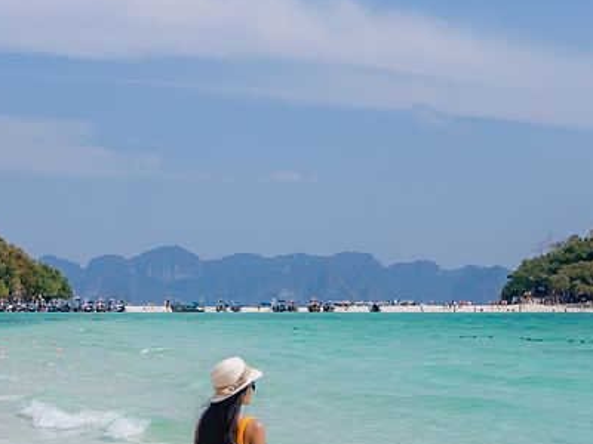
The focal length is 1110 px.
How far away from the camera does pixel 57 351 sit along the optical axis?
36471mm

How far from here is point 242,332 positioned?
195 feet

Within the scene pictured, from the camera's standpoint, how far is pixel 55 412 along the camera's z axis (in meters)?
17.7

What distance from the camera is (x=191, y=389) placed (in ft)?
74.1

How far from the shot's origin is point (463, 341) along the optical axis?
4876cm

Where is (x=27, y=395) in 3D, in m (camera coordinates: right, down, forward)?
(-5.28, 3.43, 21.35)

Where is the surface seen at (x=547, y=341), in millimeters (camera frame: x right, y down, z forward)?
(11074, 5318, 50300)

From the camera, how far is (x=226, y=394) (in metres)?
6.00

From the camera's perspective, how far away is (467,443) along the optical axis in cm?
1453

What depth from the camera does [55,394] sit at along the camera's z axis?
2142cm

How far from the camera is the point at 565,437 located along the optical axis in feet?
49.7

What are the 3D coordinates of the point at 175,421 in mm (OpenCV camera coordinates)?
(-1814, 2992, 16474)
